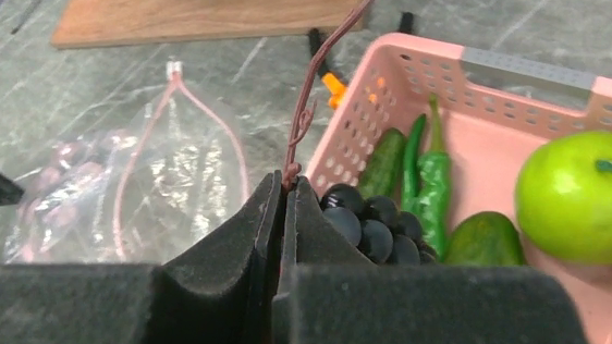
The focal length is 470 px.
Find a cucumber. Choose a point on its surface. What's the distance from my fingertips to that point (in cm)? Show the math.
Where the fingertips would meet: pixel (286, 184), depth ~ 14.9 cm
Cucumber: pixel (484, 241), depth ~ 29.4 cm
Forward = object depth - fingertip depth = 29.4 - 14.9 = 14.5 cm
Right of the fingertips ~ 11.8 cm
Down from the fingertips ~ 5.4 cm
Straight-line distance = sqrt(forward**2 + right**2 + down**2) = sqrt(14.5**2 + 11.8**2 + 5.4**2) = 19.5 cm
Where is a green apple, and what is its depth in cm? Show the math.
Location: (589, 193)
Edge pixels: (589, 132), (589, 263)
Size in pixels = 263 - 132 = 131 px
True size ~ 7.6 cm
Distance from the camera = focal length * true size / size in pixels = 470 * 7.6 / 131 = 27.3 cm
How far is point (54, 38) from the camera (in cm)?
63.7
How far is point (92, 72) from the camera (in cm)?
59.5
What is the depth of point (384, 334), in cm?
3.0
